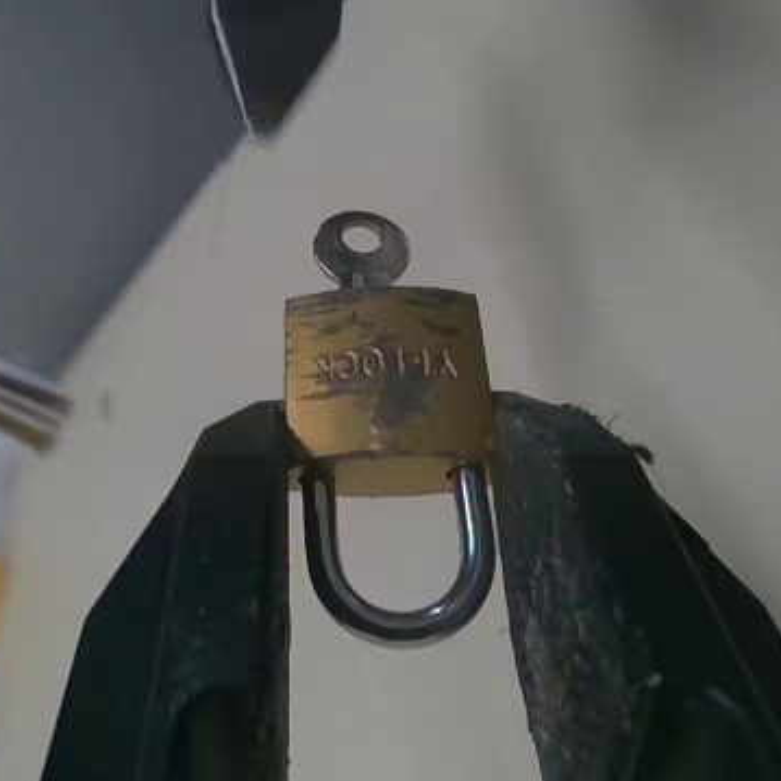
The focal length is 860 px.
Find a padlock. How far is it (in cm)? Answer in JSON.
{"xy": [388, 388], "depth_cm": 9.4}
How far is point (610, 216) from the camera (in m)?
0.240
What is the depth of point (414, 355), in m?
0.095
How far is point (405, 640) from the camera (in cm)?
9.0
